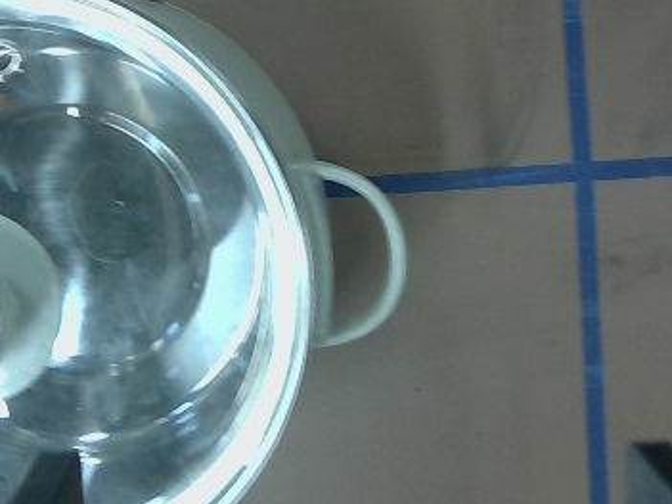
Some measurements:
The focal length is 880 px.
Forward gap along the gripper's pointing direction between gripper tips and the lid? (Unit: metres)
=> 0.148 m
Looking at this frame, should the TCP go left to align with the lid? Yes or no?
=> Yes
